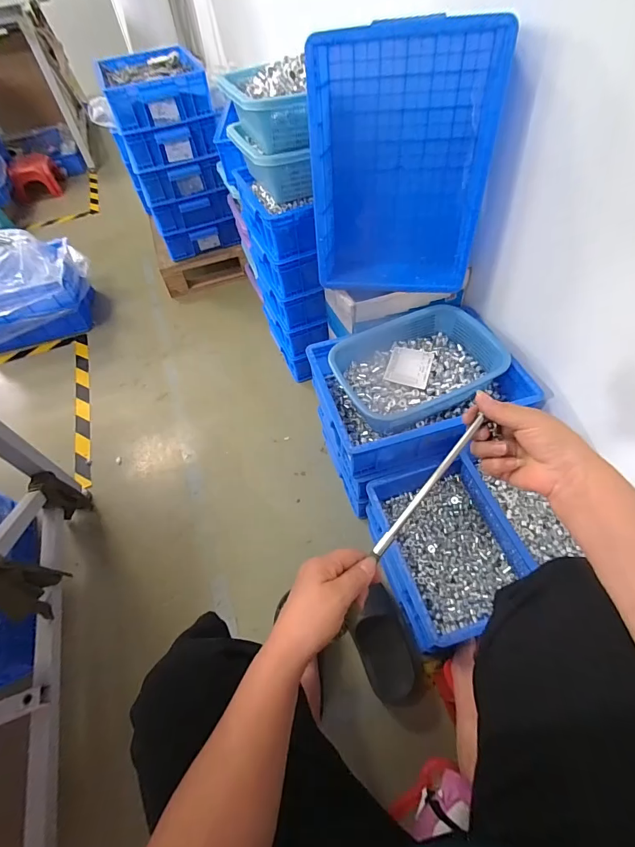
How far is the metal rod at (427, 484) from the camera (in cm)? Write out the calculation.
Opposite edges: (483, 415), (373, 557)
True size ≈ 18.9 cm
Size in the image = √((483 - 373)² + (557 - 415)²) = 180 px
Focal length ≈ 380 px
Depth = focal length · true size / size in the image = 380 · 18.9 / 180 = 39.9 cm
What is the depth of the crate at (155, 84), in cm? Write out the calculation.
Opposite edges: (105, 100), (206, 78)
True size ≈ 33.7 cm
Size in the image = √((206 - 105)² + (100 - 78)²) = 103 px
Depth = focal length · true size / size in the image = 380 · 33.7 / 103 = 124.3 cm
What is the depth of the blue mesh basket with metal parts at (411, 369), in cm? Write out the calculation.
Opposite edges: (346, 397), (489, 330)
True size ≈ 34.8 cm
Size in the image = √((489 - 346)² + (397 - 330)²) = 158 px
Depth = focal length · true size / size in the image = 380 · 34.8 / 158 = 83.7 cm
